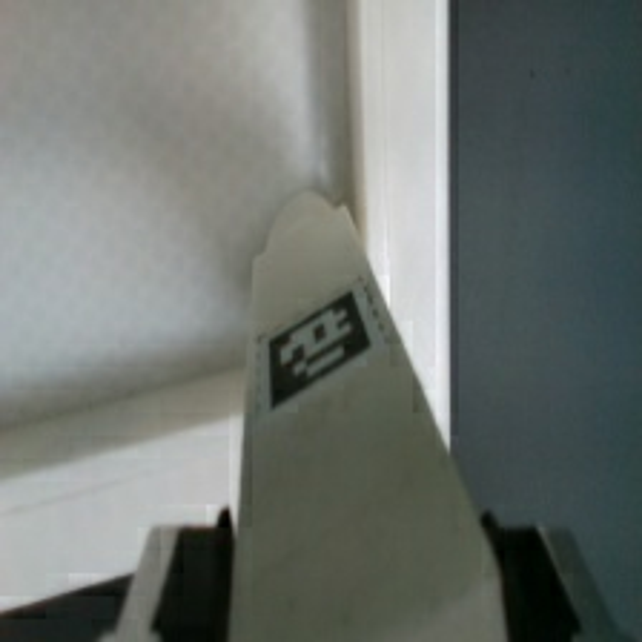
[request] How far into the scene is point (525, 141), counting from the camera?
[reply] 18.2 centimetres
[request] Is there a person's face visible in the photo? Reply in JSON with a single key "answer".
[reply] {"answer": "no"}
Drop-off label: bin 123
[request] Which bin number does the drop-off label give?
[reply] Bin 123
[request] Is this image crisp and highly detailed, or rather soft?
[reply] It is rather soft and low in detail, with some blocky compression marks.
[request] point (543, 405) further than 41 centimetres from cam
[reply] no
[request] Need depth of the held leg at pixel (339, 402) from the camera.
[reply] 7.9 centimetres
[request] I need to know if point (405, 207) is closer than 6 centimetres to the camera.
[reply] no
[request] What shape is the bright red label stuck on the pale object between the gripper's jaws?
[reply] The label isn't red; it's a four-sided black-and-white marker.
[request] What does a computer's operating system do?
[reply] It manages the computer's hardware and lets other programs run on it.
